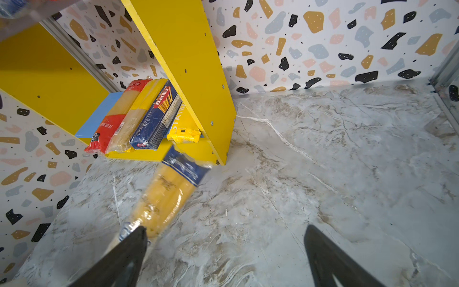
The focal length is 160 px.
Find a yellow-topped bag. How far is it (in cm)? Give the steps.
Location: (184, 133)
Edge pixels: (173, 120), (200, 132)
Size in pixels = √((200 − 173)² + (132 − 120)²) = 30 px
True size ≈ 6.9 cm
Distance = focal length × true size / size in pixels = 160 × 6.9 / 30 = 36.8 cm
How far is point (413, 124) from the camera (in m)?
0.386
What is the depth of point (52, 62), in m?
0.492
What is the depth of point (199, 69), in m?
0.331
